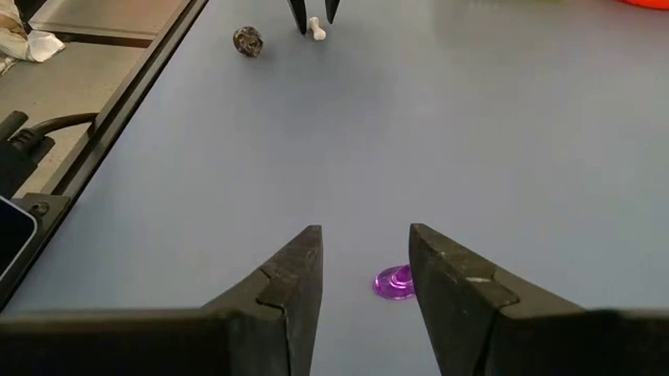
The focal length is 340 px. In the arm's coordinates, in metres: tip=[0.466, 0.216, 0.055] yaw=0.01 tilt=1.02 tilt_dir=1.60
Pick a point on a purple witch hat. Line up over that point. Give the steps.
Purple witch hat: pixel (395, 282)
Where the gripper would land: (360, 296)
Error right in the picture ~ 0.016 m
Error up in the picture ~ 0.006 m
Picture right, in the arm's axes = (cos(yaw), sin(yaw)) = (cos(0.01), sin(0.01)) = (1.000, 0.010)
Picture up, in the arm's axes = (-sin(yaw), cos(yaw)) = (-0.010, 1.000)
Move = error right * picture right + error up * picture up = 0.016 * (1.000, 0.010) + 0.006 * (-0.010, 1.000) = (0.016, 0.006) m
Goal = tip + move = (0.466, 0.216) + (0.016, 0.006) = (0.482, 0.222) m
Distance to move = sqrt(0.016**2 + 0.006**2) = 0.017 m
Lined up before moving (within 0.02 m)? 0.017 < 0.02, so yes
